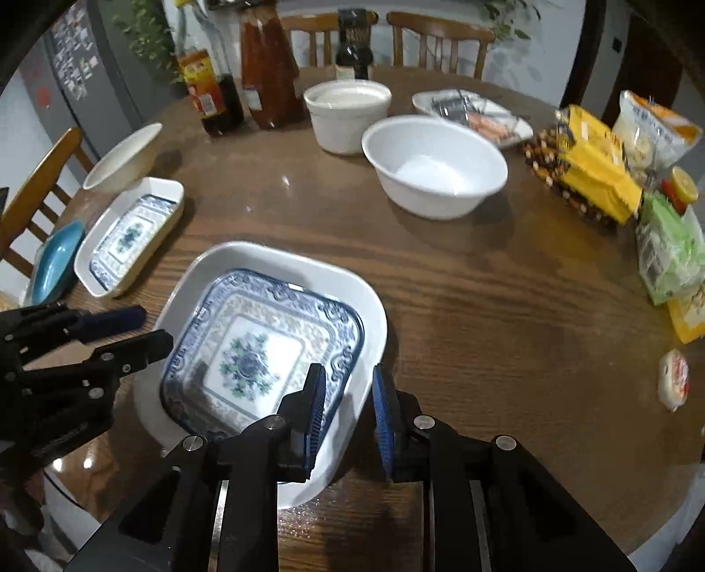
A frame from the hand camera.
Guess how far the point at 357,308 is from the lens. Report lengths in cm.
The depth is 16.5 centimeters.

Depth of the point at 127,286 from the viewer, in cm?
It's roughly 18.7 centimeters from the lens.

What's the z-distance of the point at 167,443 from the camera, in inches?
I'd estimate 5.2 inches.

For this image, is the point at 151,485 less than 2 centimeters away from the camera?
No.

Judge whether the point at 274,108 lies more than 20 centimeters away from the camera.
Yes.

